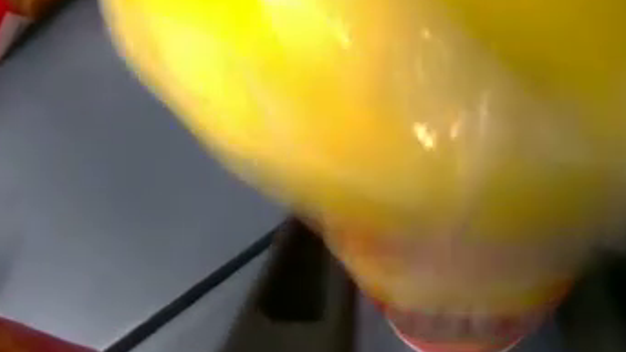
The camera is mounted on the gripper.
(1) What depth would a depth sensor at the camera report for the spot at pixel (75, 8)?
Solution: 34.8 centimetres.
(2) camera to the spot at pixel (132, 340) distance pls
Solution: 25.7 centimetres.
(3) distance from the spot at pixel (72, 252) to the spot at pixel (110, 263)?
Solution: 1.9 centimetres.
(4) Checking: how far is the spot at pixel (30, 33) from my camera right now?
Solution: 34.5 centimetres.
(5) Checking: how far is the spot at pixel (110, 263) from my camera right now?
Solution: 27.4 centimetres.
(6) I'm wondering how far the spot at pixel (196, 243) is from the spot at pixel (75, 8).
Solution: 16.3 centimetres.
